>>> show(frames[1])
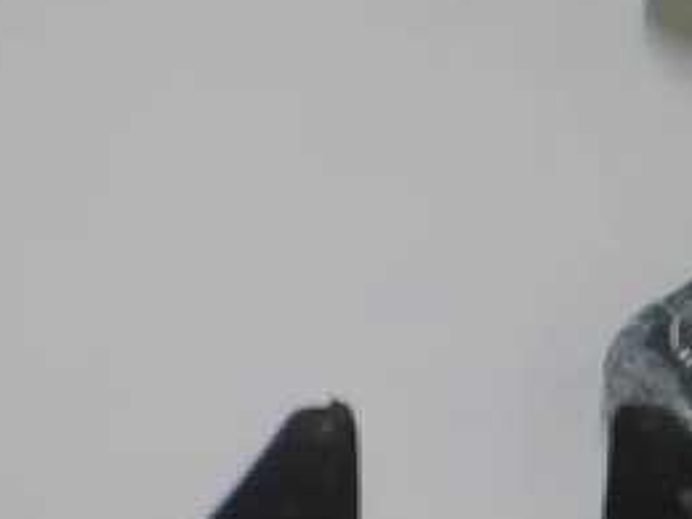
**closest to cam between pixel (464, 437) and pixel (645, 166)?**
pixel (464, 437)

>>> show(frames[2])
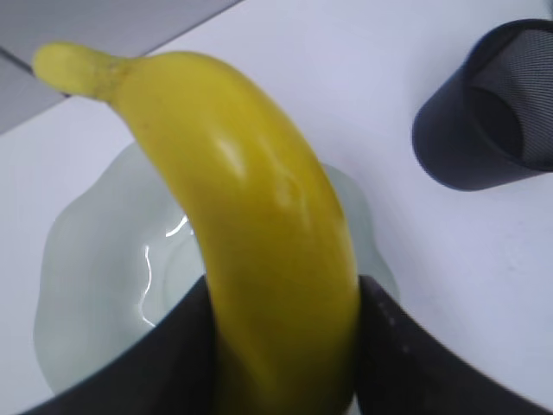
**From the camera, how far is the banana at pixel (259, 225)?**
approximately 3.4 inches

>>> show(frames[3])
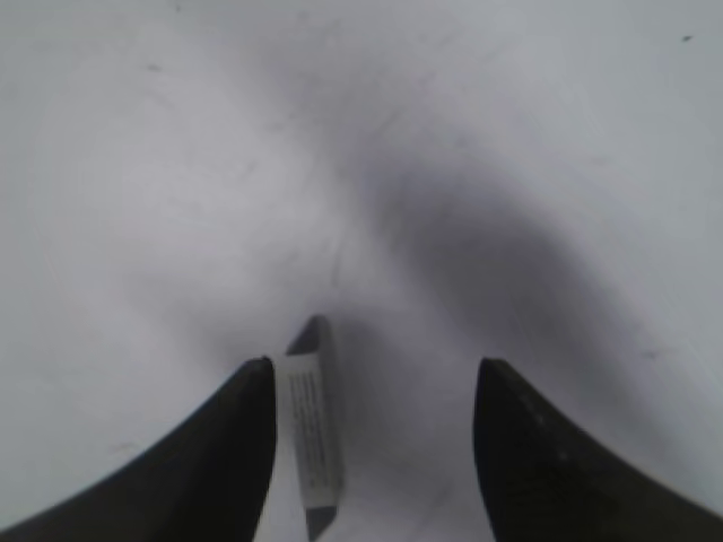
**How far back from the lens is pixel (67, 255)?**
approximately 7.1 inches

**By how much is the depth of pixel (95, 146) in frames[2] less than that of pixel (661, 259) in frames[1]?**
5.9 inches

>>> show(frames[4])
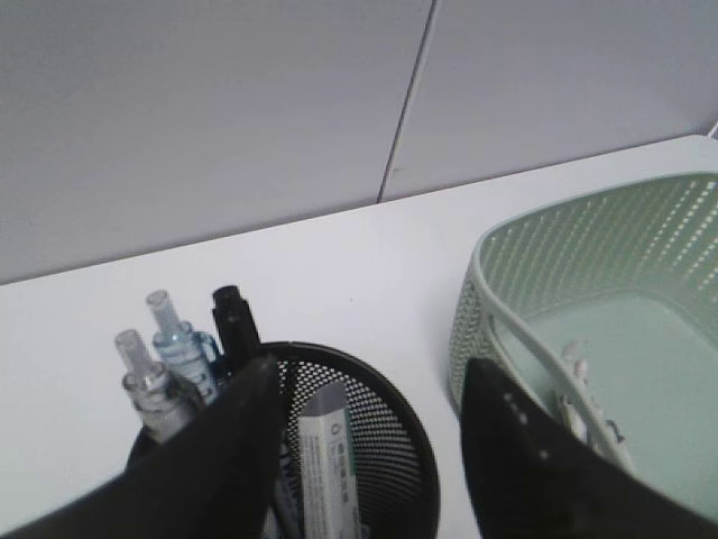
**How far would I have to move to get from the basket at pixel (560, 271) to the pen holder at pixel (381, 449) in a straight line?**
approximately 7.2 inches

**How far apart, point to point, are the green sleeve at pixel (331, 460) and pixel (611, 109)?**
approximately 16.8 inches

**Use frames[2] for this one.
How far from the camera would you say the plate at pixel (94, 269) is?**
approximately 10.8 inches

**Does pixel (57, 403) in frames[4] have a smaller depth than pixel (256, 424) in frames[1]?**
yes

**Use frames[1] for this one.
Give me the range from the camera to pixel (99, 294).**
approximately 18.0 inches

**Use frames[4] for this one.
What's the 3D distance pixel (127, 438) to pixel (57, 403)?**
approximately 1.4 inches

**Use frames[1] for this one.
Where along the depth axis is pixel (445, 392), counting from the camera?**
approximately 17.1 inches

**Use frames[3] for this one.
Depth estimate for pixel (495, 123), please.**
approximately 7.2 inches

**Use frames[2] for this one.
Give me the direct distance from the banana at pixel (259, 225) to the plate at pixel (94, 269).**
approximately 8.8 inches

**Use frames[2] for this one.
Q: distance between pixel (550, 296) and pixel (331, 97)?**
approximately 8.4 inches

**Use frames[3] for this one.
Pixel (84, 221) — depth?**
approximately 7.1 inches

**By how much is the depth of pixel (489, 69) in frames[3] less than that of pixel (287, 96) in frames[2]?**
5.6 inches

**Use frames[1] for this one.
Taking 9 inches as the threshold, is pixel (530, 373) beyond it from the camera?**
yes

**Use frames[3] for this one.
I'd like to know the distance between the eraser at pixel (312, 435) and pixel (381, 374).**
approximately 1.2 inches

